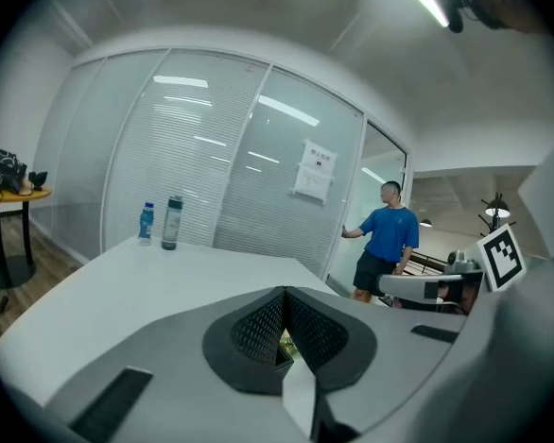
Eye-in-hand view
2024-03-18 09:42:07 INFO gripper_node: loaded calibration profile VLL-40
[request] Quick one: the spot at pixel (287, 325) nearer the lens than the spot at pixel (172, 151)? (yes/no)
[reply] Yes.
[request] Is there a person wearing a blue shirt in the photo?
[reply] Yes, a person in a blue shirt is standing by the glass wall.
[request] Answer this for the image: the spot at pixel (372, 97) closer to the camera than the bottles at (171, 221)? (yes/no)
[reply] No.
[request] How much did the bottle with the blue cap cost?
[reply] The photo can't tell.
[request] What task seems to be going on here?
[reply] A gripper seems to be held near a white table with two bottles on it, perhaps to pick one up.
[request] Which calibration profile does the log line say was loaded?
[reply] VLL-40
